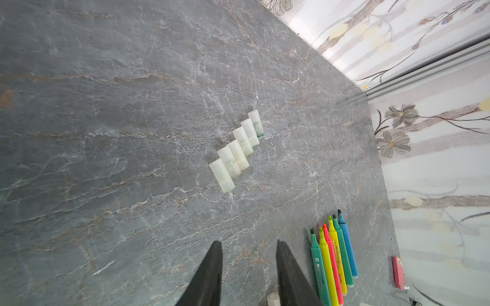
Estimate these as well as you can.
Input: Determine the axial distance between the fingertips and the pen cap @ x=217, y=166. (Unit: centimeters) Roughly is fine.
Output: Around 10 cm.
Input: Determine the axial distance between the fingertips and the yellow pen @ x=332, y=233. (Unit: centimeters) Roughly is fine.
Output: Around 15 cm.
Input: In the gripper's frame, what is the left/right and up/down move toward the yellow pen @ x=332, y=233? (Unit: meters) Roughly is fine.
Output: Right: 0.15 m and down: 0.18 m.
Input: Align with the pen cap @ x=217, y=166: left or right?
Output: Left.
